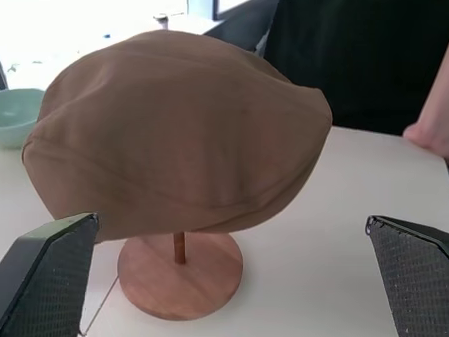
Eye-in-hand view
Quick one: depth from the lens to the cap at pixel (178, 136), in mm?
Somewhere near 254 mm.
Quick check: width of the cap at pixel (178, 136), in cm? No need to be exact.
It measures about 21 cm.
